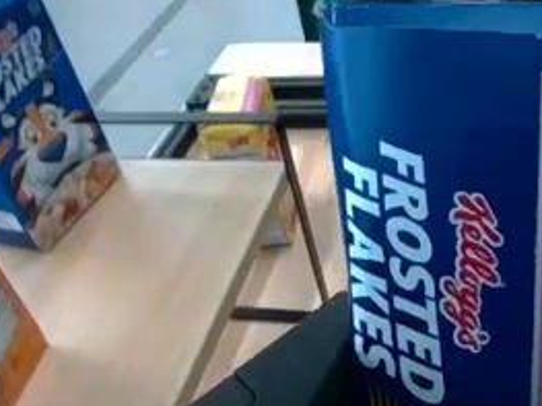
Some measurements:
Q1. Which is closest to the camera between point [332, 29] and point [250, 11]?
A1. Point [332, 29].

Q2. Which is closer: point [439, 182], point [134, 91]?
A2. Point [439, 182].

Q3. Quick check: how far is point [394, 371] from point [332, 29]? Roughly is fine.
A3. 4 cm.

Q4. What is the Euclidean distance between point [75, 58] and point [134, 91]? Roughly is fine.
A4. 50 cm.

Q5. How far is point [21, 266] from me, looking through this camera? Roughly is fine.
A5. 39 cm.

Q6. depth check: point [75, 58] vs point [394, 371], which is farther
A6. Point [75, 58].

